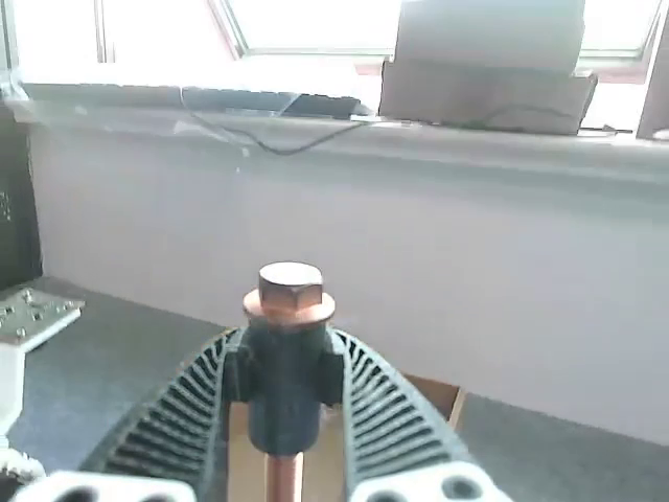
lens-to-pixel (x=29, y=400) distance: 455 millimetres
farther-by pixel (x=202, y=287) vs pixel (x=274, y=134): 129 millimetres
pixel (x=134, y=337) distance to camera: 587 millimetres
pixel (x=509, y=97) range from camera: 400 millimetres
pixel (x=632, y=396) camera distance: 443 millimetres
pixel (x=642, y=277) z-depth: 413 millimetres
